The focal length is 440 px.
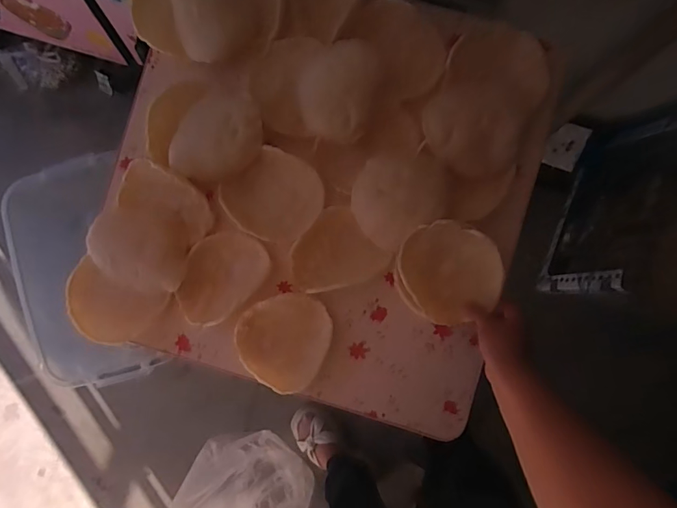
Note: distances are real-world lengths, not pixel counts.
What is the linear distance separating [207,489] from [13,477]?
109.6cm

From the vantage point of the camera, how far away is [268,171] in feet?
1.98

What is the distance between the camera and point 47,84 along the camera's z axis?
1.17m

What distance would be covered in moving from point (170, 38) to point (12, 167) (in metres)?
0.90

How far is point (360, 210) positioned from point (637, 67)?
19.17 inches

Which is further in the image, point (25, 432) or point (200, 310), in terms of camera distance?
point (25, 432)

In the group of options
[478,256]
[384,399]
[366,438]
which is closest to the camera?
[478,256]

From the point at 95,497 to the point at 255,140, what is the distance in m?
1.12

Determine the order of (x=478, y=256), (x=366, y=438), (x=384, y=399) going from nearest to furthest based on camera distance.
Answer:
(x=478, y=256)
(x=384, y=399)
(x=366, y=438)

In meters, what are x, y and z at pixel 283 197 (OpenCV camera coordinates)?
(-0.076, -0.078, 0.607)

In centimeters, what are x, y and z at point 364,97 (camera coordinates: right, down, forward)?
(3.3, -20.3, 57.0)

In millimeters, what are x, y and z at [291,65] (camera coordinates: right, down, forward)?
(-68, -272, 636)

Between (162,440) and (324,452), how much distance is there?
0.46 m

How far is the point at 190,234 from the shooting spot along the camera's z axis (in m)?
0.61

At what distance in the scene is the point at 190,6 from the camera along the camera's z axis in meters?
0.59

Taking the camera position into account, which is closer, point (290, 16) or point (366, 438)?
point (290, 16)

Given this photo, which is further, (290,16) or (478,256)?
(290,16)

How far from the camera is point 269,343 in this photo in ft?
2.02

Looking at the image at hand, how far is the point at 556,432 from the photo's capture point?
37.1 cm

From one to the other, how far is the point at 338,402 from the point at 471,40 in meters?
0.53

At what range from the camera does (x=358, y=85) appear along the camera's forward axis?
56.7 centimetres

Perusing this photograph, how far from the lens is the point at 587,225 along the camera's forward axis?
104.8cm

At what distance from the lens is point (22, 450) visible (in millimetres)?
1172
